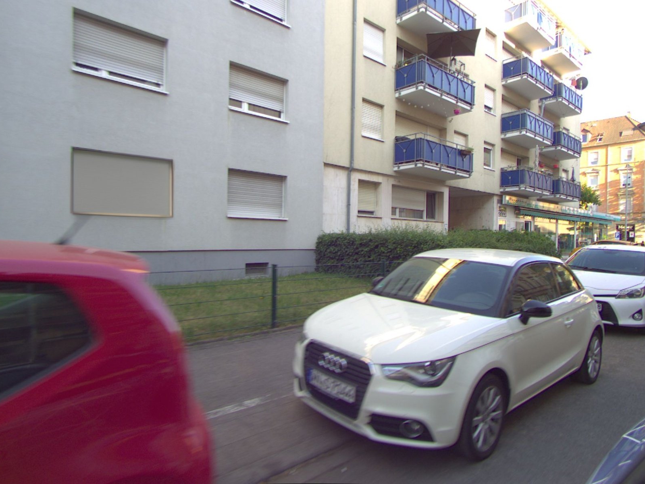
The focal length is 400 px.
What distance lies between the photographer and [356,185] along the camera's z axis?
14.2 m

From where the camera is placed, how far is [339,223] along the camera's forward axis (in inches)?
541

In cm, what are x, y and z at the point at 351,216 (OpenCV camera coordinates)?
(101, -87, 1407)

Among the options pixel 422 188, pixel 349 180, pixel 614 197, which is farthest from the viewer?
pixel 614 197

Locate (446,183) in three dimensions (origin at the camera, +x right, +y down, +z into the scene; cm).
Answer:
(558, -251, 1805)

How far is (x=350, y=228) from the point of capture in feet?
46.2

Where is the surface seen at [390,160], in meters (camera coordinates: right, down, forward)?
(2.58, -2.99, 15.24)

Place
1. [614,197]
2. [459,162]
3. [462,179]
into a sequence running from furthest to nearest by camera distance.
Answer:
1. [614,197]
2. [462,179]
3. [459,162]

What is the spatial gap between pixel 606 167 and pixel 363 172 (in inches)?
2484

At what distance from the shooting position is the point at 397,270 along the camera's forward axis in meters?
4.34

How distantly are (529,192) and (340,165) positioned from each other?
14.2 meters

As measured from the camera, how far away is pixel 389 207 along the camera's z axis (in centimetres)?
1545

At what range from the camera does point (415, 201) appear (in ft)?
55.8

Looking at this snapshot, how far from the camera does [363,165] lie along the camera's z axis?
1425cm

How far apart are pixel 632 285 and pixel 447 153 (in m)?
9.48

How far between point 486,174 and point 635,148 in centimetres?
5430

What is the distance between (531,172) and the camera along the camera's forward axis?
20706mm

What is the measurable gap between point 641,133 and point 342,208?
64711mm

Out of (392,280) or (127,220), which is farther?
(127,220)

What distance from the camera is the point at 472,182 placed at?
1927cm

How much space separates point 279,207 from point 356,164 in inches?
139

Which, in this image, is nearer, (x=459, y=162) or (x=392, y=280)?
(x=392, y=280)

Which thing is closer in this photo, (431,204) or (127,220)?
(127,220)
